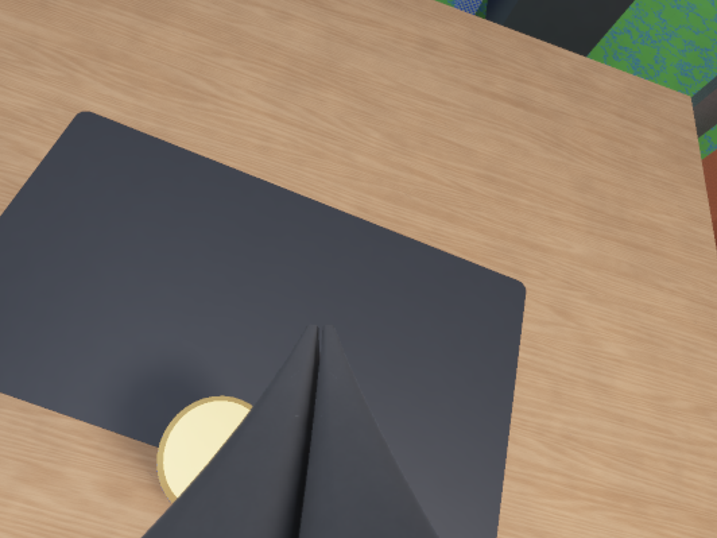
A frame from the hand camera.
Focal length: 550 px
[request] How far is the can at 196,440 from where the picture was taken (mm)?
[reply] about 351 mm
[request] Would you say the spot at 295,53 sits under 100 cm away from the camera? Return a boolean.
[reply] true
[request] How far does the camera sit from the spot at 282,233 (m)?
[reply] about 0.551 m
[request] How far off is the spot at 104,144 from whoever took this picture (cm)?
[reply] about 53.6 cm
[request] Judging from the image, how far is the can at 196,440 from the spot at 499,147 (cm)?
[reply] about 50.9 cm
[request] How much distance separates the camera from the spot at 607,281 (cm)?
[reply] about 64.5 cm
